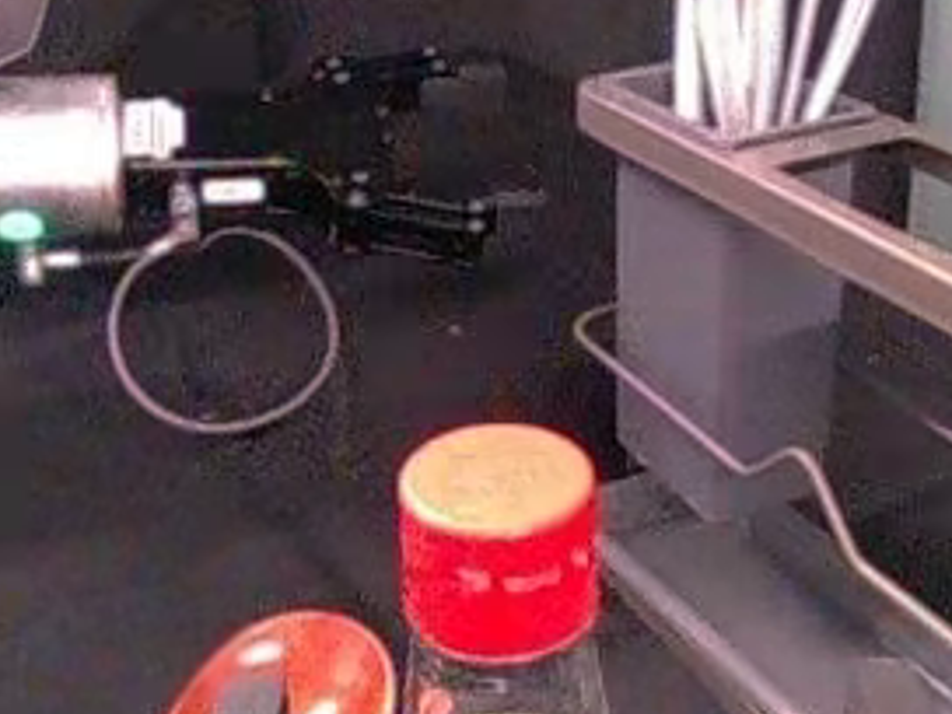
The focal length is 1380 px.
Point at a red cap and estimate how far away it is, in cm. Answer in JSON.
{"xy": [495, 498], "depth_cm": 19.6}
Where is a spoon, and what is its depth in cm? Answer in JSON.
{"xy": [341, 680], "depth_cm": 37.6}
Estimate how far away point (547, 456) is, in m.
0.205
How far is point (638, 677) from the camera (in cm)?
40.9
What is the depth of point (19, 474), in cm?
51.0
